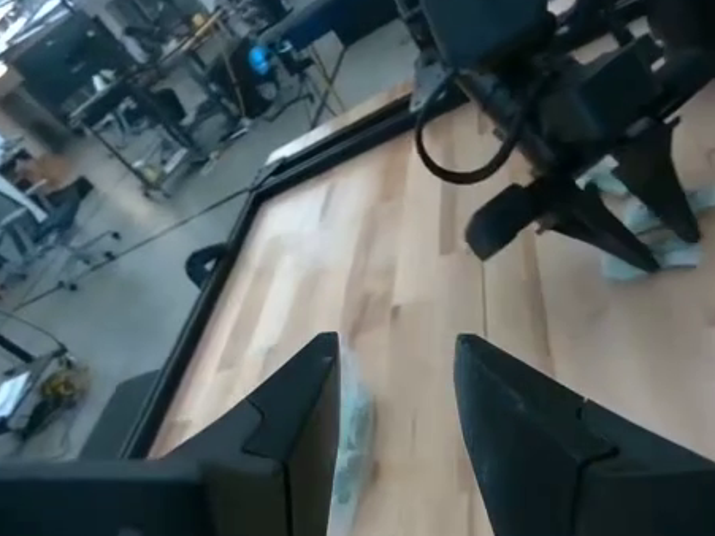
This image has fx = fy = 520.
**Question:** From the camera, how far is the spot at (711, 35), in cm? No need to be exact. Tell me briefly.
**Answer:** Relative to the camera, the spot at (711, 35) sits at a depth of 39 centimetres.

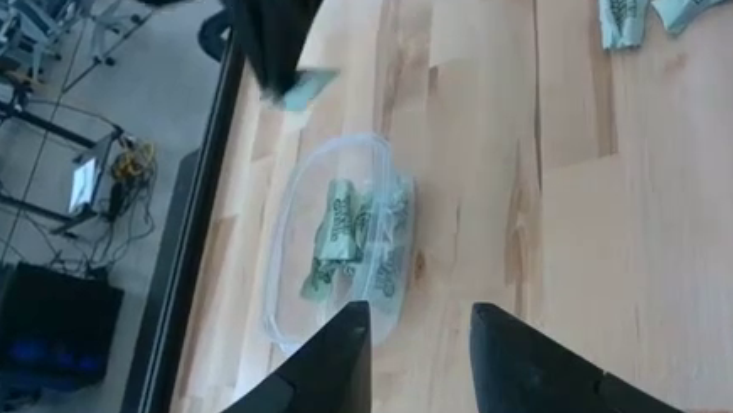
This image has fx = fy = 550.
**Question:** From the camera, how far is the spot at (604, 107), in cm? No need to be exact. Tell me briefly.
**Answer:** Relative to the camera, the spot at (604, 107) sits at a depth of 30 centimetres.

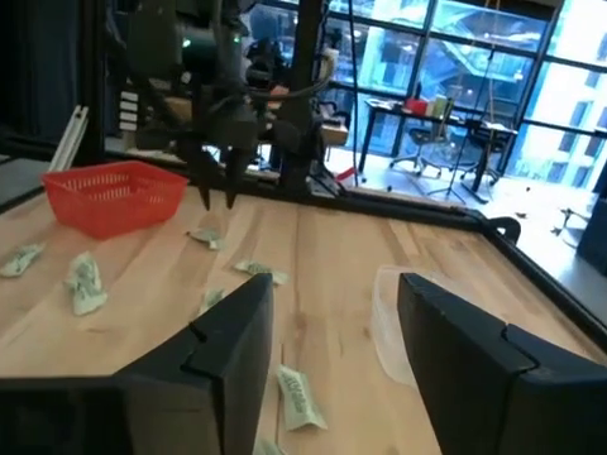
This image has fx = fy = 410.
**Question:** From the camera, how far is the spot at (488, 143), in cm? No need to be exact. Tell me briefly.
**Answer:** Relative to the camera, the spot at (488, 143) sits at a depth of 434 centimetres.

